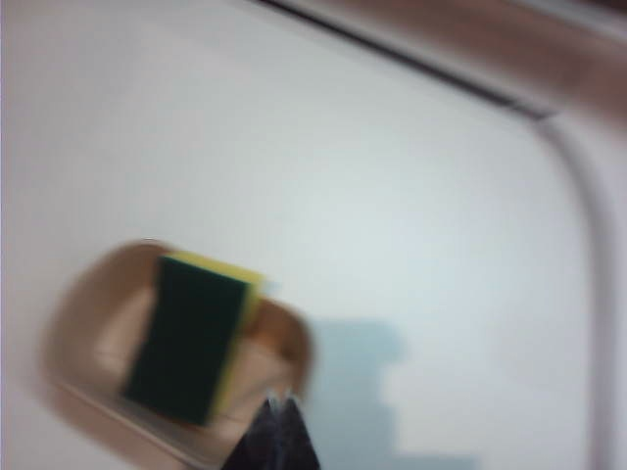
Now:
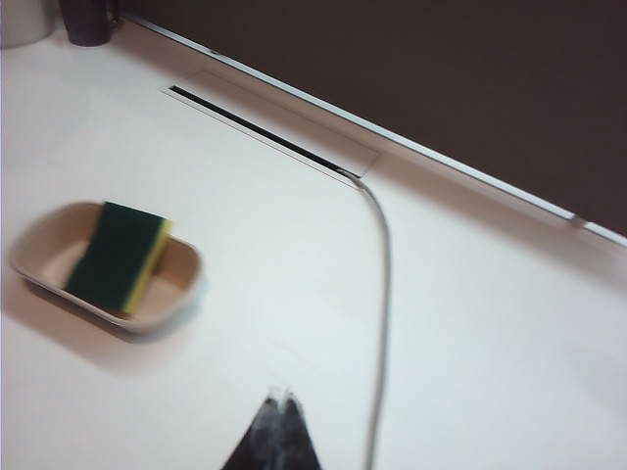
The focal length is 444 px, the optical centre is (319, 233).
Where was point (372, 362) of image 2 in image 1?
out of view
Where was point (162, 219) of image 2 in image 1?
[247, 284]
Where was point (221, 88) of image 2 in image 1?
out of view
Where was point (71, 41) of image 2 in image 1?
out of view
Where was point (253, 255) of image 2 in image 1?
[389, 287]
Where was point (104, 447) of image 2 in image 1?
out of view
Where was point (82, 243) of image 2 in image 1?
[146, 290]
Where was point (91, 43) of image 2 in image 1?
out of view
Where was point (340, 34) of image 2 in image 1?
out of view
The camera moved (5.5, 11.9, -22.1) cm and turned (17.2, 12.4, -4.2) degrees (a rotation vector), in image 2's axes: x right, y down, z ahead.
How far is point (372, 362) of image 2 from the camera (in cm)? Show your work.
Match in image 1: out of view, so can't triangulate
Depth by eye ~ 46.9 cm
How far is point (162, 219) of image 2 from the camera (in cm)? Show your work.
Match in image 1: (247, 284)
Lens distortion: small
Corrected for the turn = (247, 284) rotated by (-17.2, -12.4, 4.2) degrees = (122, 427)
Disparity in y = 427 - 219 = 208 px
Pixels from centre = 427 - 233 = 194 px
Depth = (focal length * move down - pixels from centre * move ahead) / disparity = (444 * 11.9 - 194 * (-22.1)) / 208 = (5283.6 - (-4287.4)) / 208 = 9571 / 208 = 46.0 cm
